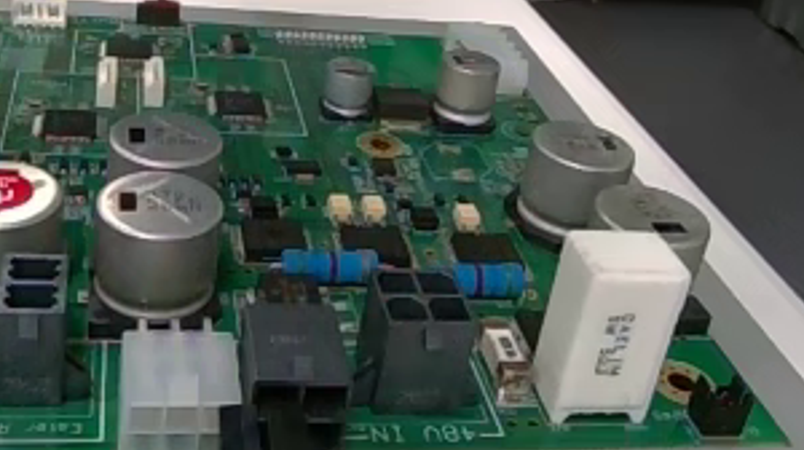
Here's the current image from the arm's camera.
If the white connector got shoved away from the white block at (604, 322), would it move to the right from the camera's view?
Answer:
no
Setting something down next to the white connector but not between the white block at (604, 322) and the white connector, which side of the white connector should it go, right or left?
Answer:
left
